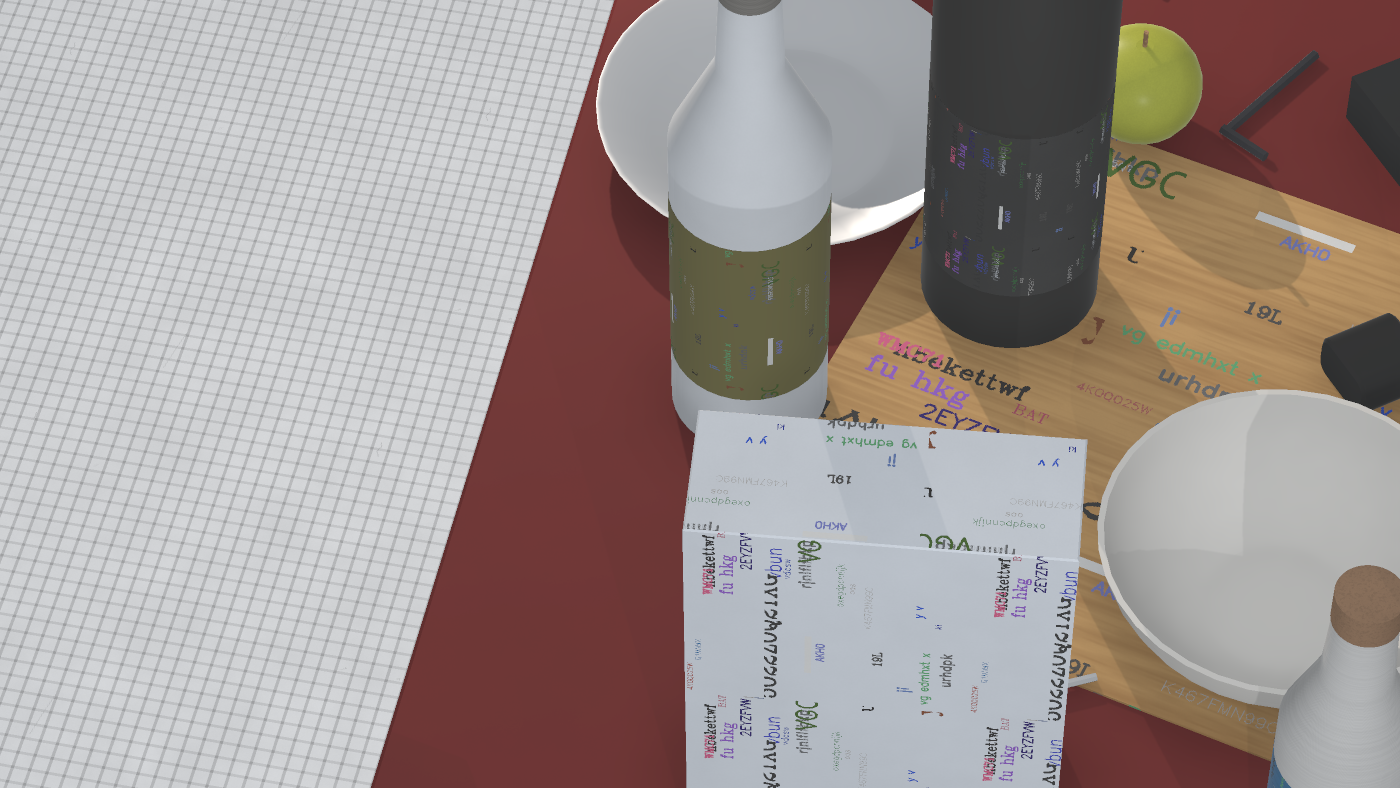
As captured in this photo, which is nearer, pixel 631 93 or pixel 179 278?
pixel 631 93

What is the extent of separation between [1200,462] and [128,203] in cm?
146.2

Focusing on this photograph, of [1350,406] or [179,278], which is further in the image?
[179,278]

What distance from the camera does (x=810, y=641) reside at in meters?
2.075

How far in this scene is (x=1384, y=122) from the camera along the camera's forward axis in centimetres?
242.6

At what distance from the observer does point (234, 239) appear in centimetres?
355.6

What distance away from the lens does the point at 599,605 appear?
2278 mm

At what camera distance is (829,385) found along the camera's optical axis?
2.358 m

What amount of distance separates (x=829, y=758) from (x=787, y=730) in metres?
0.027

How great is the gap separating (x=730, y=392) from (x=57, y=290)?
1.323m

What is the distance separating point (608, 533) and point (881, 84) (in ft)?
1.033

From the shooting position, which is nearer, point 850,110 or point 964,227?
point 964,227

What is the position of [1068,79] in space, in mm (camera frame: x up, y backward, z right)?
(145, -2223, 170)

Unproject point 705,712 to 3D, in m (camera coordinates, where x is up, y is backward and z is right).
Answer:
(-0.141, -2.126, 0.002)

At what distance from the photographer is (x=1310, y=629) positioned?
225.9 centimetres

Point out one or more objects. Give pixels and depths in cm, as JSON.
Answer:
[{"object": "box", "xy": [877, 604], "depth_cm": 204.9}, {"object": "bowl", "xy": [1249, 532], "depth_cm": 229.3}]

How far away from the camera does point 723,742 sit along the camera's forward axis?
2.143 meters

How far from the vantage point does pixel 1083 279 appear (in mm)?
2355
